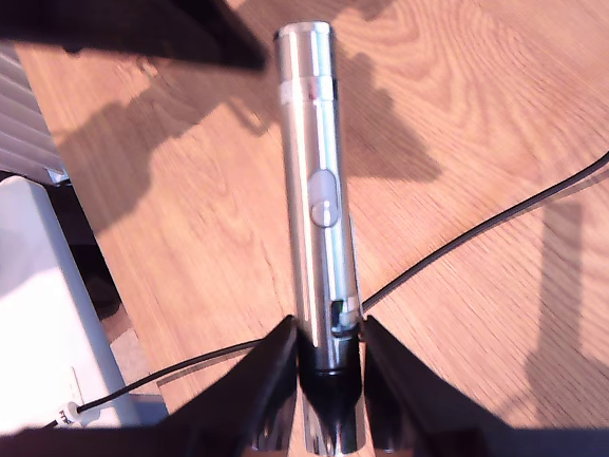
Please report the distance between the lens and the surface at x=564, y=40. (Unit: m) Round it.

0.29 metres

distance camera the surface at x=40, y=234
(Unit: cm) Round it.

44 centimetres

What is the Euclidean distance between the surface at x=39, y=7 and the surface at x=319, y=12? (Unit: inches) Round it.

9 inches

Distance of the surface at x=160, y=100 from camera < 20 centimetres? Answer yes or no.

No

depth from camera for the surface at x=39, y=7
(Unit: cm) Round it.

19 centimetres

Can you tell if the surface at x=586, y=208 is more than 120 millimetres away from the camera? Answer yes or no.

Yes

